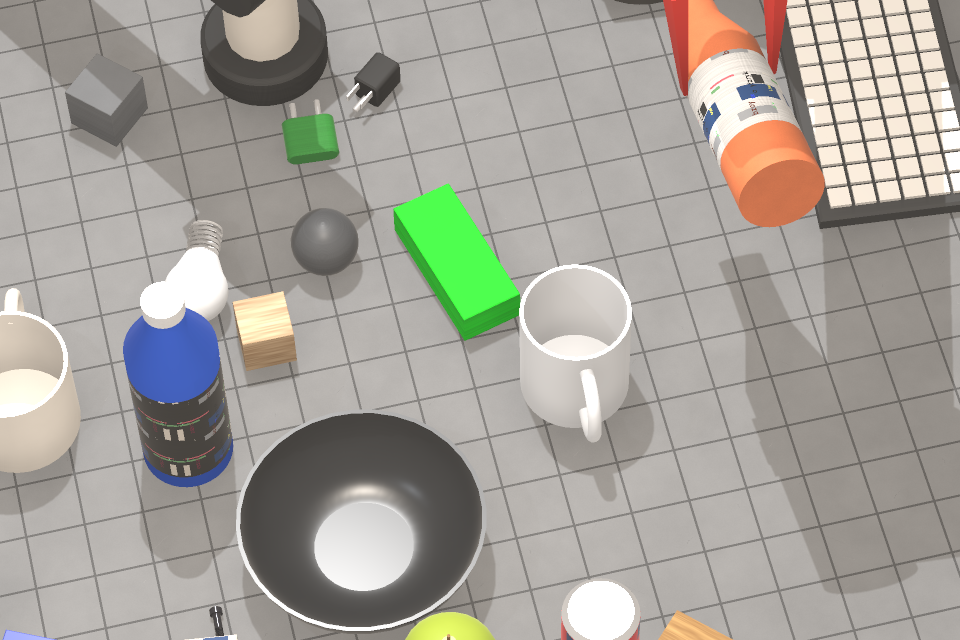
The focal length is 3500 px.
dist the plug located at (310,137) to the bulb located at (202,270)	0.16 m
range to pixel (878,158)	2.67 m
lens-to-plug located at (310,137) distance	2.69 m
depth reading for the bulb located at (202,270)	2.59 m
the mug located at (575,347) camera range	2.60 m
